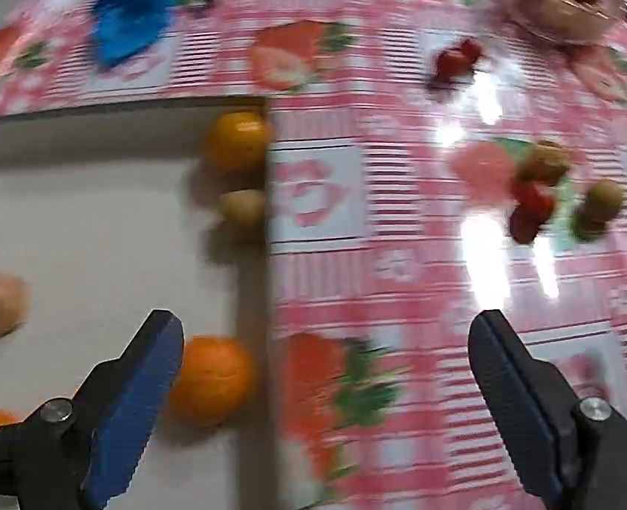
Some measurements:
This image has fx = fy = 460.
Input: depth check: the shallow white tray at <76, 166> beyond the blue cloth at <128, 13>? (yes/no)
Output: No
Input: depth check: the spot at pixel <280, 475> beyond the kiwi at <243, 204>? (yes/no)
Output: No
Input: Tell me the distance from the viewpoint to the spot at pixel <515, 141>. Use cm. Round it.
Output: Around 26 centimetres
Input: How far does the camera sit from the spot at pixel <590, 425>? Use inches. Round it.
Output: Around 3 inches
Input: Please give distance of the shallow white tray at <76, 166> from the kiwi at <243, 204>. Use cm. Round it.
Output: Around 12 centimetres
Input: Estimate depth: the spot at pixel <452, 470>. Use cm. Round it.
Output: Around 17 centimetres
